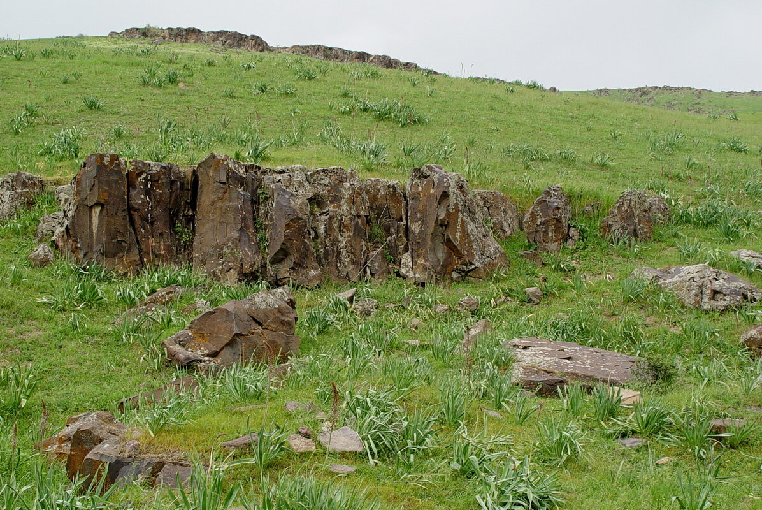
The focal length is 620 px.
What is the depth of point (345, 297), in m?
10.062
